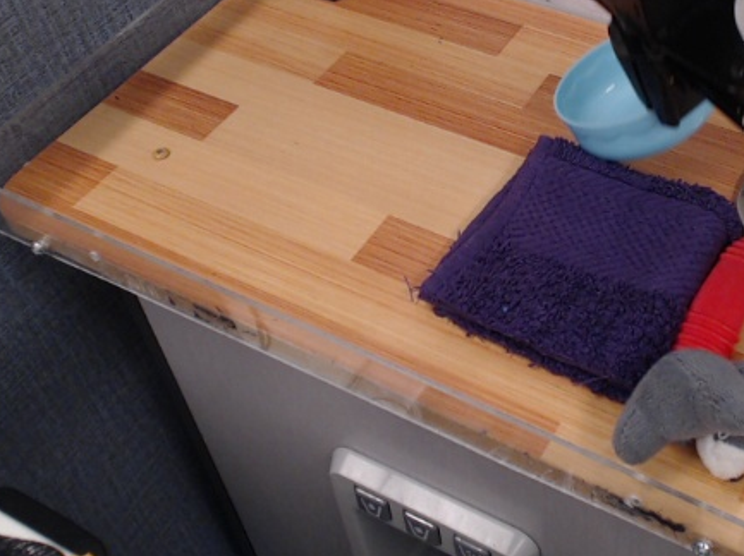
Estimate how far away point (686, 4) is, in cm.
36.6
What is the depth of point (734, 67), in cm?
35.6
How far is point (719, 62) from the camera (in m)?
0.359
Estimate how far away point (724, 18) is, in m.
0.367
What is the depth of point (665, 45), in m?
0.369
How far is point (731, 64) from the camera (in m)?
0.357
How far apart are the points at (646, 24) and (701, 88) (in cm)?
3.7
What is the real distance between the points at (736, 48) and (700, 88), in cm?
3.1
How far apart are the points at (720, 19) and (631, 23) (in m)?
0.032
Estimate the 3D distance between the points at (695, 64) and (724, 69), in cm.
1.1
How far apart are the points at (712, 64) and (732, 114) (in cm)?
2.5
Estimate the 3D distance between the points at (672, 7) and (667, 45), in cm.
1.4
